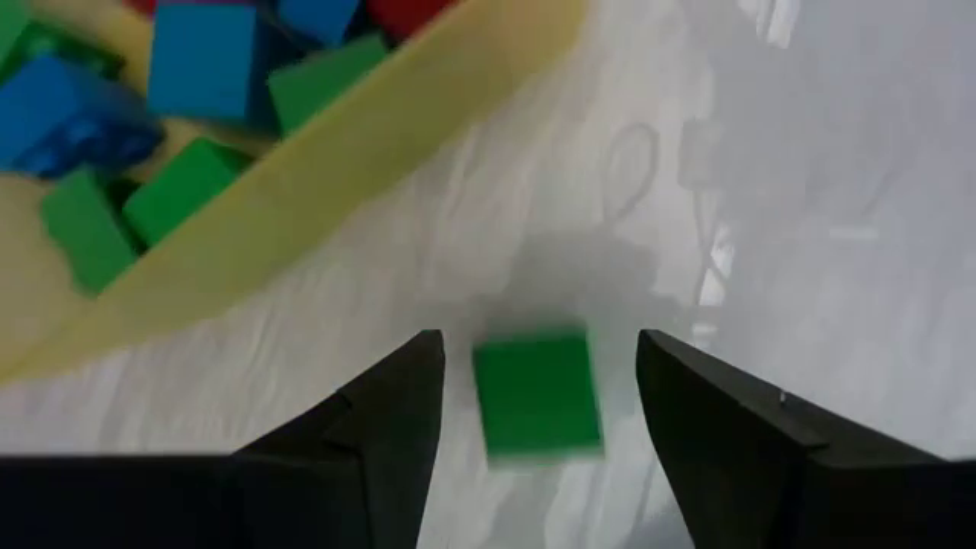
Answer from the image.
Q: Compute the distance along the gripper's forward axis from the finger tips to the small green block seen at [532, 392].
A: The small green block seen at [532, 392] is 0.6 inches ahead.
